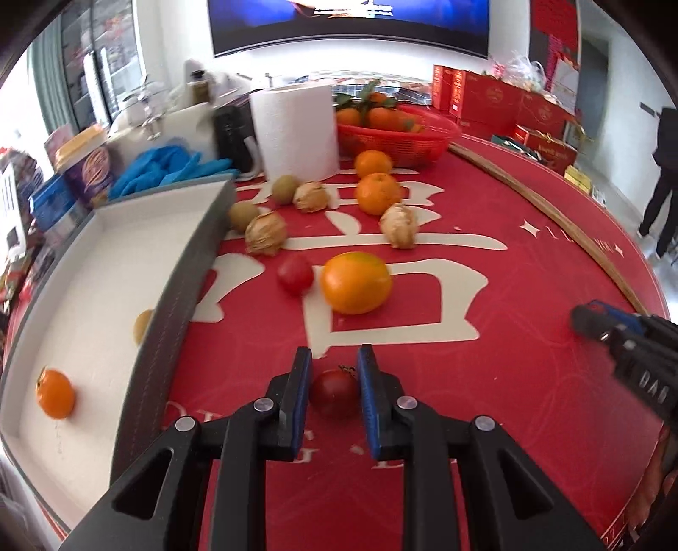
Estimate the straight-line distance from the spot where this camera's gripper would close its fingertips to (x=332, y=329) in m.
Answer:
0.017

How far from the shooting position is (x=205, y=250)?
167 millimetres

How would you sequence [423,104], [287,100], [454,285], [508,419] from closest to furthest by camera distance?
1. [508,419]
2. [454,285]
3. [287,100]
4. [423,104]

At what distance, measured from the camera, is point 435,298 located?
151 mm

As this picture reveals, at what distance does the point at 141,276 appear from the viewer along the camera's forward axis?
0.563 ft

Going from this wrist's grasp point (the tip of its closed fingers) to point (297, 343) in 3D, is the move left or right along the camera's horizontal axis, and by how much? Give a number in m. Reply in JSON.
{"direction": "left", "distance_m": 0.019}

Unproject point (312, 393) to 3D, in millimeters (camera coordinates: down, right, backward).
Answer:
(46, -9, -109)

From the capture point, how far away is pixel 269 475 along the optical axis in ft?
0.303

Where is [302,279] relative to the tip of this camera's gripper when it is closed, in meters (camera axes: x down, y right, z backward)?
(-0.040, -0.017, -0.017)

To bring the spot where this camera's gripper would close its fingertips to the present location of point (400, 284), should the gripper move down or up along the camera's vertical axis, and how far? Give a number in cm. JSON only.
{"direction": "up", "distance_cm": 3.8}

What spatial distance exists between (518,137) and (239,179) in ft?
4.987

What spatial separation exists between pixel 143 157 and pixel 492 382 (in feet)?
1.266

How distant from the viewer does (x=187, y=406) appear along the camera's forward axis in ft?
0.370

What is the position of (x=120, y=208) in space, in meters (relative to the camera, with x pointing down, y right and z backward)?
(-0.092, -0.242, -0.213)

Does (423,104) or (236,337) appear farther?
(423,104)

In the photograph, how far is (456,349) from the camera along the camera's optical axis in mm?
128

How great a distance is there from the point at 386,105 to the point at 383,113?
30mm

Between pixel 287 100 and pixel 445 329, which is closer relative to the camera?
pixel 445 329

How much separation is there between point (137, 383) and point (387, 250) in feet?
0.565

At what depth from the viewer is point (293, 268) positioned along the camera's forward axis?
0.483 ft

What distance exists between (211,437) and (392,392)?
0.063 m

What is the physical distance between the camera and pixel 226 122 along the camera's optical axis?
8.75 inches

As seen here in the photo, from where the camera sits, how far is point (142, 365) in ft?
0.311

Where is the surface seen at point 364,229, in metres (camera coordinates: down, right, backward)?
(-0.045, 0.024, -0.194)

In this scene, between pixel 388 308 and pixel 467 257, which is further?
pixel 467 257

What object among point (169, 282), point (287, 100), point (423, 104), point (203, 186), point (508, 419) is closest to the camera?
point (508, 419)

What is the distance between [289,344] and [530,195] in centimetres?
30.3
